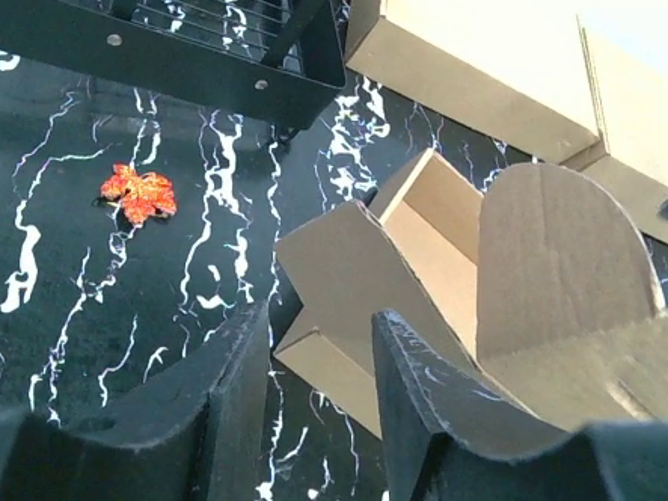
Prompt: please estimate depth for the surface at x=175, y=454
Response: 2.7in

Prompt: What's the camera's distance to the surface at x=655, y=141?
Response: 24.7in

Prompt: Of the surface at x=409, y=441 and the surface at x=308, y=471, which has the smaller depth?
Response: the surface at x=409, y=441

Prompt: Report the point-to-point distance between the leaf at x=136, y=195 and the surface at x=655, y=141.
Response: 21.4in

